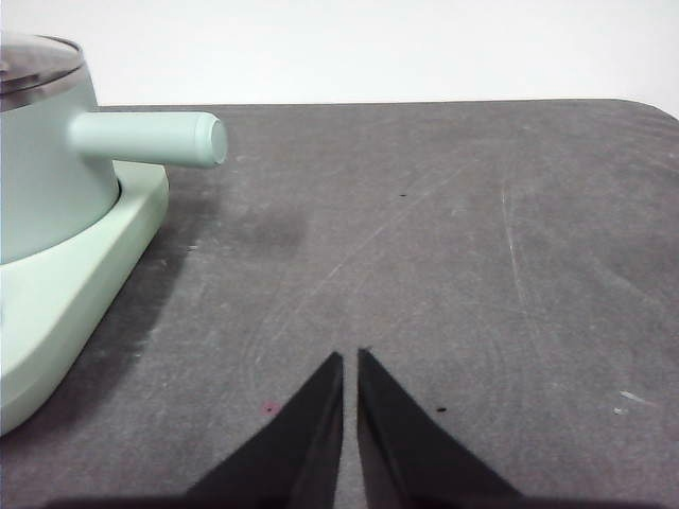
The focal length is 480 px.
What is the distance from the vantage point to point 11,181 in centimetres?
25.2

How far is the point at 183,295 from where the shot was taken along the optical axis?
33.0 cm

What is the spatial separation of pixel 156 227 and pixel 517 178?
0.343m

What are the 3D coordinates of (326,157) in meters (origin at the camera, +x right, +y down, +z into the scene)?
(-0.024, -0.107, 0.533)

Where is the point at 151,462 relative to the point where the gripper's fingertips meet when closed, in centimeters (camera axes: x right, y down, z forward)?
(-9.4, 6.9, 10.4)

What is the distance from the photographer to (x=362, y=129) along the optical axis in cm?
60.7

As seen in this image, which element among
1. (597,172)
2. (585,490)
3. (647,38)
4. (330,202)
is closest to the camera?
(585,490)

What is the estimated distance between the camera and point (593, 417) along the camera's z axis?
0.248 metres

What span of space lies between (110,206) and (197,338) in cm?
10.9

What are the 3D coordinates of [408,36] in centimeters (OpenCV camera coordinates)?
(8.2, -29.3, 64.9)

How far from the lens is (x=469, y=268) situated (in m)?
0.357

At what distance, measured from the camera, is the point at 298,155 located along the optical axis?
1.769ft

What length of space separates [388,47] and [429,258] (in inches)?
16.03

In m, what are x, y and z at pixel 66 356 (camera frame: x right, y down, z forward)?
(-0.140, 0.052, 0.240)

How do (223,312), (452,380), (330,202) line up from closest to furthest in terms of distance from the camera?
(452,380), (223,312), (330,202)

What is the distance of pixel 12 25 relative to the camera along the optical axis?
0.636m

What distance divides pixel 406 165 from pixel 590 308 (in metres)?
0.253

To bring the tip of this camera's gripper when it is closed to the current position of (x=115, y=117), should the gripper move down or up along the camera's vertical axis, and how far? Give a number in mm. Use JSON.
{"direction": "up", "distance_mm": 108}

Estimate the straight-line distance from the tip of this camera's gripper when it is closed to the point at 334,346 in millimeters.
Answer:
170

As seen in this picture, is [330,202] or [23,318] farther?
[330,202]

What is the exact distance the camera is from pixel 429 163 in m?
0.519

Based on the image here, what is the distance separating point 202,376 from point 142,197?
0.453 ft

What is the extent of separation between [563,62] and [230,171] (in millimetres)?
487

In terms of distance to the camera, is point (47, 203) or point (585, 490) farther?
point (47, 203)

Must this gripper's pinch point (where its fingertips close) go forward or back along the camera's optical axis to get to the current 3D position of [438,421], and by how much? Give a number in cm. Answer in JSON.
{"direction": "forward", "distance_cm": 12.2}

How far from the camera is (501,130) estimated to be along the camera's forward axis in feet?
1.977

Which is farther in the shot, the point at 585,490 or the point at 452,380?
the point at 452,380
